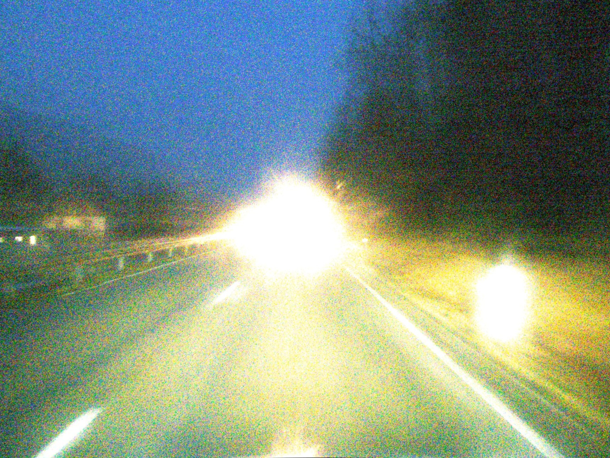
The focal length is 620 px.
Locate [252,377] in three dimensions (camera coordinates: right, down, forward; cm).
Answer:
(-53, 145, 634)

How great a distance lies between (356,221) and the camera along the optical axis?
62817 millimetres

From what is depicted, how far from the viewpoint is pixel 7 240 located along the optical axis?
66.3 m

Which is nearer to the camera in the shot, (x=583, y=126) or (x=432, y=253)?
(x=583, y=126)

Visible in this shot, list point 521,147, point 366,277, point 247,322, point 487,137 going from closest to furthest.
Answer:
point 247,322, point 366,277, point 521,147, point 487,137

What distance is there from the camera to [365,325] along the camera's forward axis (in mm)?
9540

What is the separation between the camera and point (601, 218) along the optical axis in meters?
12.7

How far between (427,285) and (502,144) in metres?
7.18

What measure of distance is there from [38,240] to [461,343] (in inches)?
2859

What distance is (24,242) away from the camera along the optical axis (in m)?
70.5

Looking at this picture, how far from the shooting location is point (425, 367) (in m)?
6.79

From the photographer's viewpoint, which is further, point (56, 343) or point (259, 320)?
point (259, 320)

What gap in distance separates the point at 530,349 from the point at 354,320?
3200mm

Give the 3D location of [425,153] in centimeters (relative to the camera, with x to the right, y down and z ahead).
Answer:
(658, -392, 3339)

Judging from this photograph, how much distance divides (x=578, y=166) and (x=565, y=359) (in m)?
10.6

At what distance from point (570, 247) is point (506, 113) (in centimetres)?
991

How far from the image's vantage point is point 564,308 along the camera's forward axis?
8854 millimetres

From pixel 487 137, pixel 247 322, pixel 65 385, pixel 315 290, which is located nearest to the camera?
pixel 65 385

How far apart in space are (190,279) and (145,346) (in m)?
9.49

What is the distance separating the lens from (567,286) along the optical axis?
9.61 m

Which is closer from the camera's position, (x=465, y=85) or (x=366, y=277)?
(x=366, y=277)

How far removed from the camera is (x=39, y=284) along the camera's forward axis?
65.1ft

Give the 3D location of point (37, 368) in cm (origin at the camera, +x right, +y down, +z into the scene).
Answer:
(-290, 144, 675)
